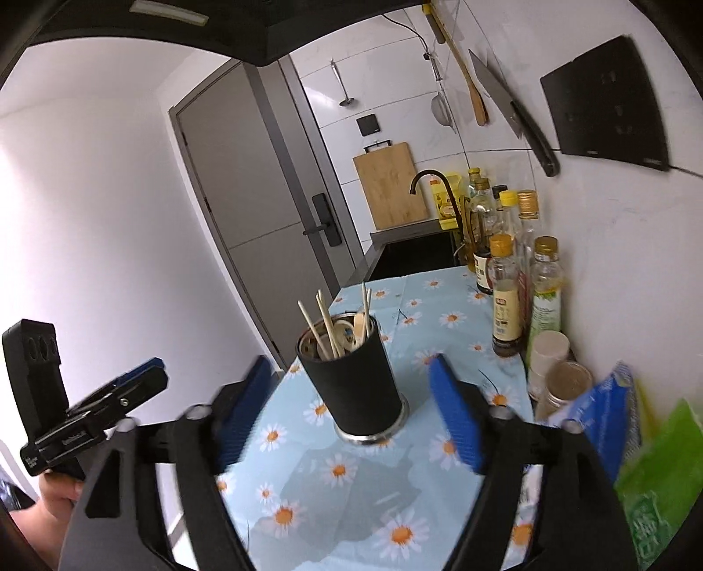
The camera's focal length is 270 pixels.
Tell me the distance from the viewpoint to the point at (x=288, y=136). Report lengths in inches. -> ~46.1 in
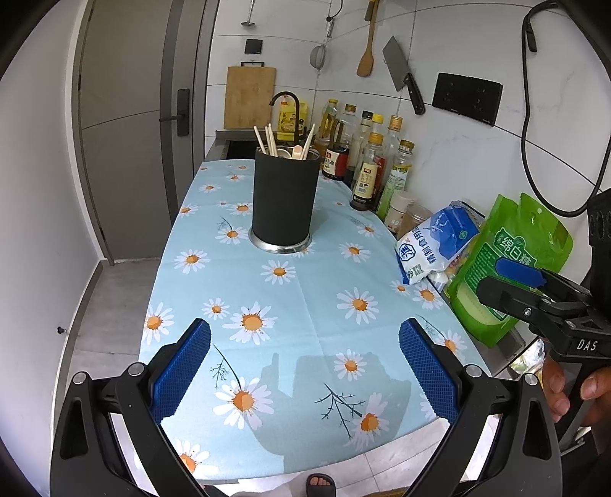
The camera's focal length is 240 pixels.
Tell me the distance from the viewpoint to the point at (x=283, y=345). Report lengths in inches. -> ~10.6 in
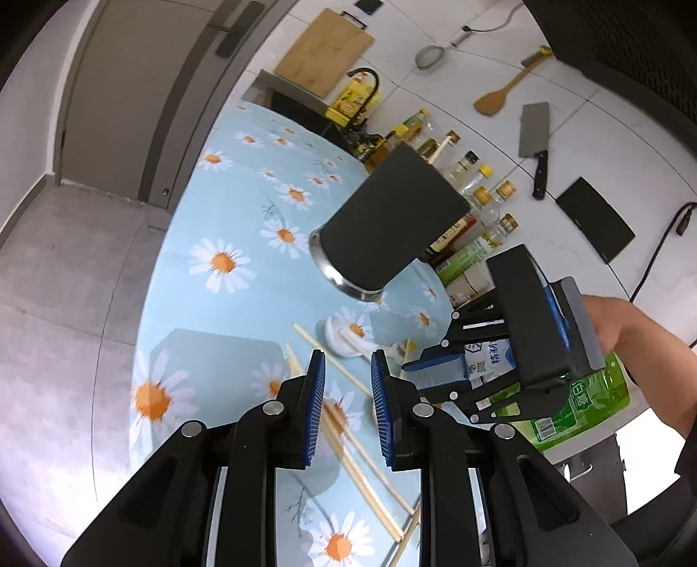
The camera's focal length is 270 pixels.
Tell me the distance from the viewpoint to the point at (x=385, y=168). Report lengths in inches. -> ~9.9 in
